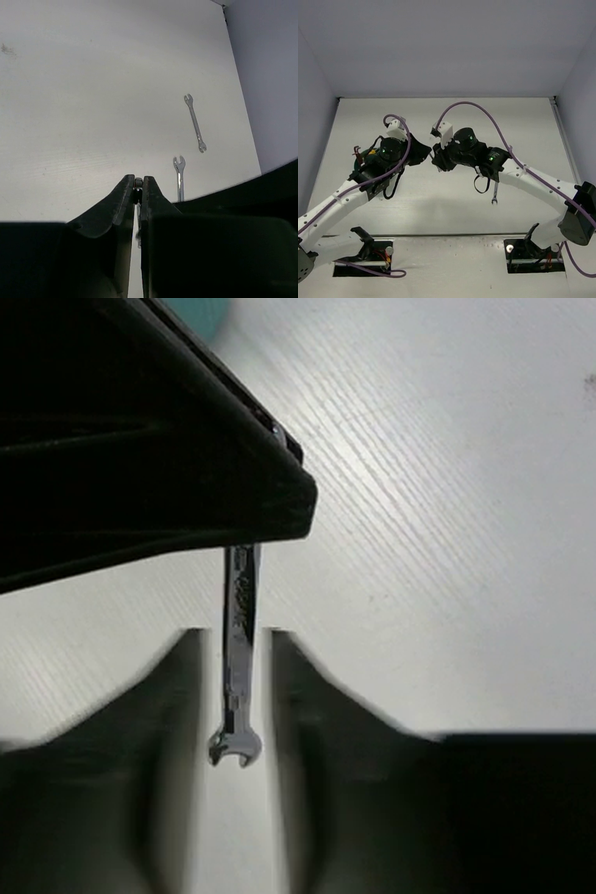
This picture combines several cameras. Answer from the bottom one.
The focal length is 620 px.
the small silver wrench at (239,605) separation from fingertips: 0.013 m
